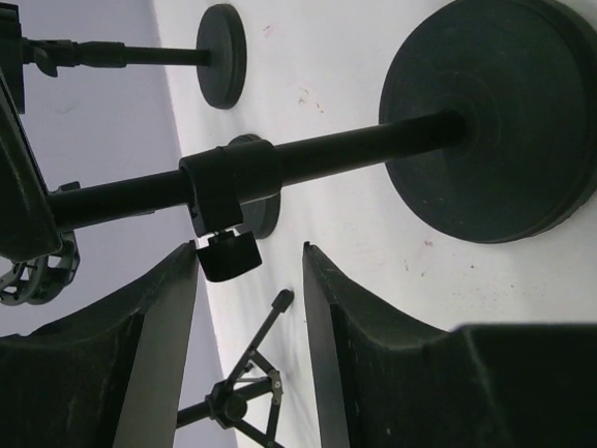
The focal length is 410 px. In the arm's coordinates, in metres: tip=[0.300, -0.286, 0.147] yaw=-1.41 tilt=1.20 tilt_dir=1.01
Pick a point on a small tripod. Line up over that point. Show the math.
Small tripod: at (226, 406)
Spot straight below the gripper: (456, 219)
Offset right in the image ≈ -0.174 m
Offset up in the image ≈ -0.208 m
Image right, in the arm's axes = (cos(yaw), sin(yaw)) = (cos(-1.41), sin(-1.41)) = (0.160, -0.987)
Image up, in the arm's axes = (-sin(yaw), cos(yaw)) = (0.987, 0.160)
Move = offset right · image right + offset up · image up = -0.174 · (0.160, -0.987) + (-0.208) · (0.987, 0.160) = (-0.233, 0.138) m
Goal = tip + move = (0.300, -0.286) + (-0.233, 0.138) = (0.067, -0.148) m
Length of the move = √((-0.233)² + 0.138²) = 0.271 m
Already lined up (within 0.02 m)? 0.271 ≥ 0.02, so no
